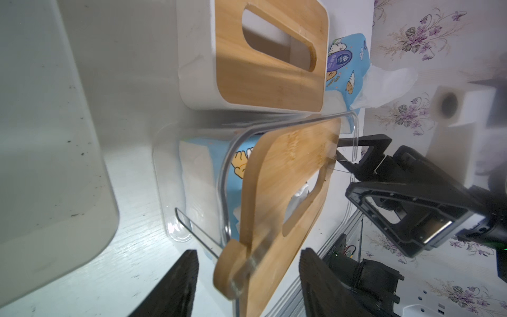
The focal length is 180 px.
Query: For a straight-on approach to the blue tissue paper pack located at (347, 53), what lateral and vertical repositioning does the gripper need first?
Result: right: 16.6 cm, up: 9.8 cm
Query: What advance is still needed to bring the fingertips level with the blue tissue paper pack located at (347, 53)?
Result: 28.1 cm
